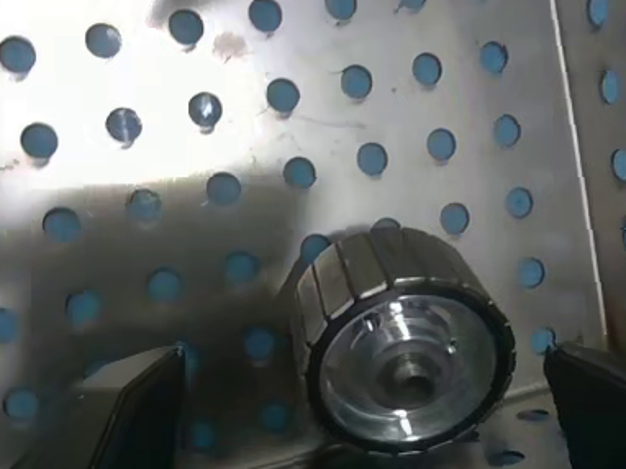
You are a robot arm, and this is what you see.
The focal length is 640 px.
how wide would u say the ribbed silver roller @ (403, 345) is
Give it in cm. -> 4 cm.
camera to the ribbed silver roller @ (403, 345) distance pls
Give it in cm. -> 12 cm.
